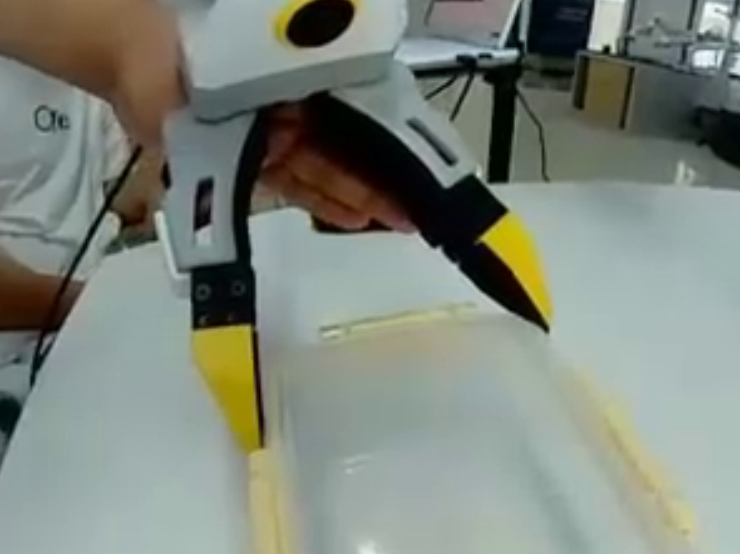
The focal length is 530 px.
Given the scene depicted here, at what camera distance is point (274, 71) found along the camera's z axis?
17.3 cm

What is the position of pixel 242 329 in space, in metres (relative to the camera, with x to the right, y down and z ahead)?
(-0.042, 0.015, 0.172)

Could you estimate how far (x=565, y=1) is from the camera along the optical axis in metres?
4.842

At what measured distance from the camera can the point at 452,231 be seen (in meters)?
0.206

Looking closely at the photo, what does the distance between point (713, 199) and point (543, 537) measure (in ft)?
1.939

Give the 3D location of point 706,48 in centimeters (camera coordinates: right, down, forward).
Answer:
(285.6, -243.5, 399.5)

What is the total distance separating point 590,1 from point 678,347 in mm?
5766

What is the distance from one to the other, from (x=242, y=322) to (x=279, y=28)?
0.321 ft

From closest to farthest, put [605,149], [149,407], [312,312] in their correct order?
[149,407] < [312,312] < [605,149]

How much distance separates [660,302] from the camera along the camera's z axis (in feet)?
1.147

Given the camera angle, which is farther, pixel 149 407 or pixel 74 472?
pixel 149 407

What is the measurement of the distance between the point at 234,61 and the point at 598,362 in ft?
0.829

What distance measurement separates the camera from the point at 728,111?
12.397ft

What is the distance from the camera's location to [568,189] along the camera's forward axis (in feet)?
1.860

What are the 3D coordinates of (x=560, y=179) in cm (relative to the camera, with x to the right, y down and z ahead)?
(106.8, -61.5, 295.2)

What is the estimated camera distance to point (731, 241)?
0.457 metres

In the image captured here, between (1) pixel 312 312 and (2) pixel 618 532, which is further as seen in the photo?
(1) pixel 312 312

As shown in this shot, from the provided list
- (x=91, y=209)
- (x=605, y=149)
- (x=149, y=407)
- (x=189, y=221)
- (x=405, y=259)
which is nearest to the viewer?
(x=189, y=221)

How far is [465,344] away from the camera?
0.213 m

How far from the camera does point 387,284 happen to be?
0.390 m

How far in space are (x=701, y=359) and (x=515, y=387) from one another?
6.55 inches

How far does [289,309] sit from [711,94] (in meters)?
4.987

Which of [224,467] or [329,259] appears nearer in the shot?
[224,467]
